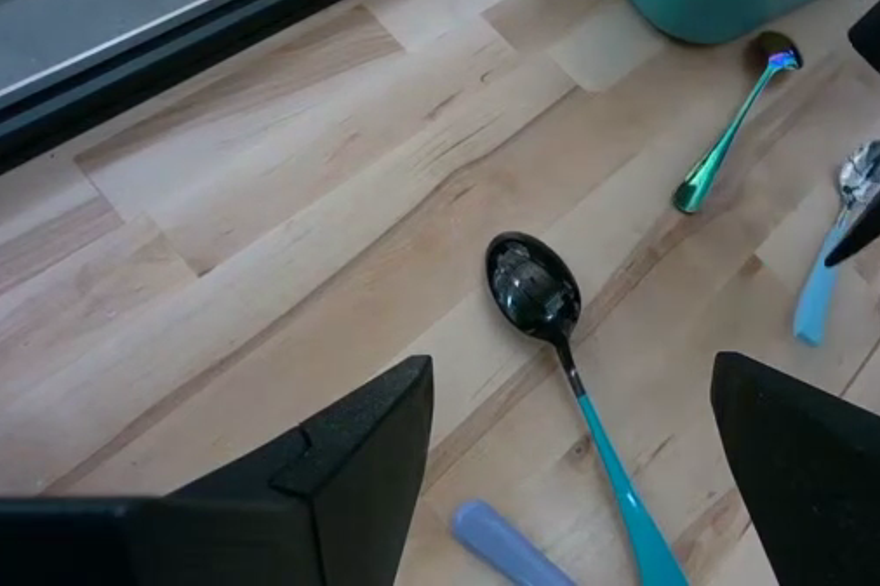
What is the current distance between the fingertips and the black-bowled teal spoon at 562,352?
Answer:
Around 16.3 centimetres
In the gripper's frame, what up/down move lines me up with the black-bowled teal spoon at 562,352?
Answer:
7.0 centimetres down
